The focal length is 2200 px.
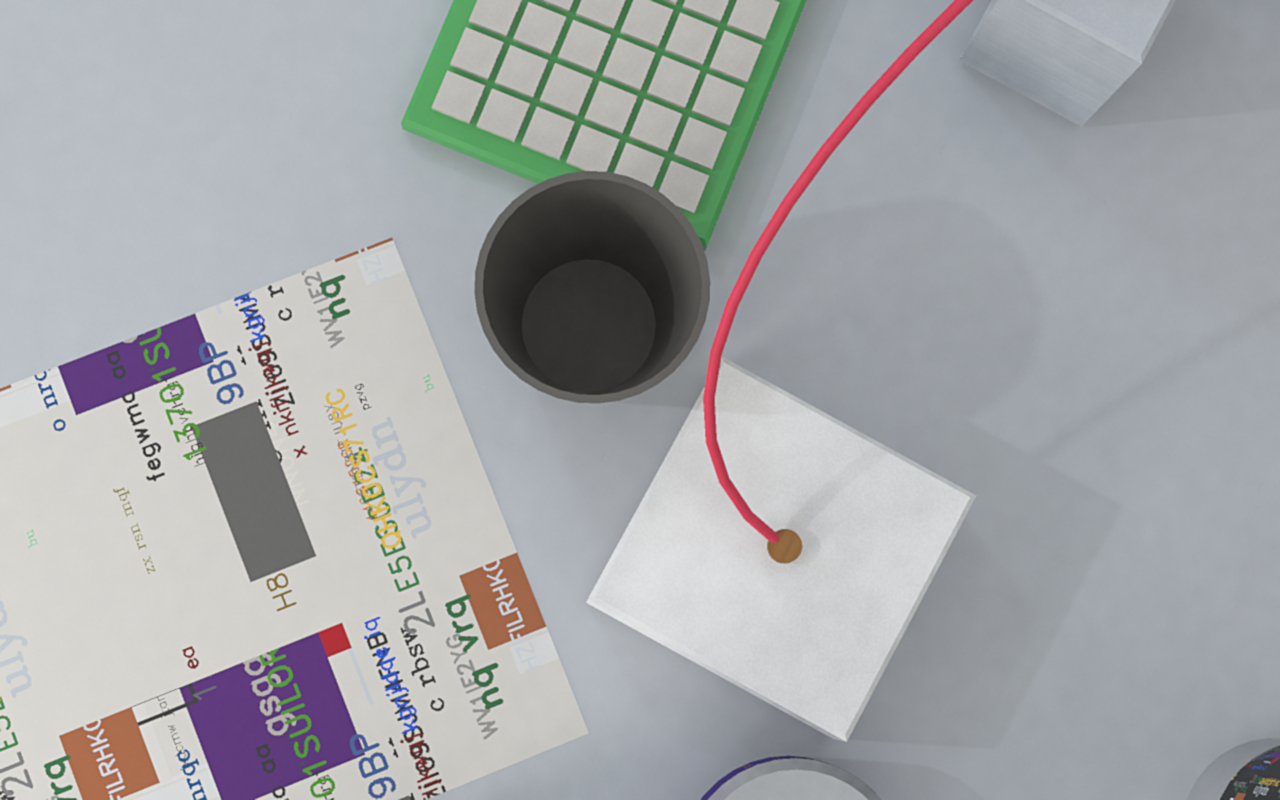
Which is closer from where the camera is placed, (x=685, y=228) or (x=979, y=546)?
(x=685, y=228)

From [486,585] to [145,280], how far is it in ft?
0.592

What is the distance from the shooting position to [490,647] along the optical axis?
853mm

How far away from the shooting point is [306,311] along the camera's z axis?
0.867 m

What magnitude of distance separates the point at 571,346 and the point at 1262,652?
0.976ft

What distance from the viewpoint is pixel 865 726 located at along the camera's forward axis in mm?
855

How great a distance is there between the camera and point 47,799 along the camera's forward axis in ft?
2.755

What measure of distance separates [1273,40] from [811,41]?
0.189 meters

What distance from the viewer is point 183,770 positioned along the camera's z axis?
0.843 meters

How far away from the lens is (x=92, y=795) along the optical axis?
84.1 centimetres

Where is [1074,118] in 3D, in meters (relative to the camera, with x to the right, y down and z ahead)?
(0.174, -0.113, 0.882)

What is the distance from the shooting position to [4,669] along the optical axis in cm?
84.5

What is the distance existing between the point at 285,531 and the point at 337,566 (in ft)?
0.080

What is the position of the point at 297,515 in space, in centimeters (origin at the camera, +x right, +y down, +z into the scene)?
(-13.4, 4.5, 85.7)

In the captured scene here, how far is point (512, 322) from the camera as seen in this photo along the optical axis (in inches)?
33.14

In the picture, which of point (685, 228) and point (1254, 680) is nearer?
point (685, 228)

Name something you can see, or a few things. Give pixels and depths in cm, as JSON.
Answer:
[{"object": "cup", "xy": [592, 287], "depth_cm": 86.9}]
